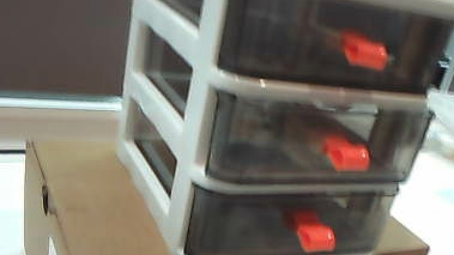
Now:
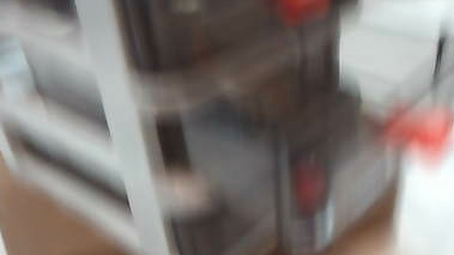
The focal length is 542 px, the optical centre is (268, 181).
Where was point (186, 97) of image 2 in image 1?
moved
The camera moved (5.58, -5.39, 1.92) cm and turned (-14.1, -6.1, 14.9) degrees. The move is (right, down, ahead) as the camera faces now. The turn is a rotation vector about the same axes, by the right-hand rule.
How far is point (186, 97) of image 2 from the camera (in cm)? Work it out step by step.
In image 1: it moved, so can't triangulate
Depth ≈ 19.9 cm
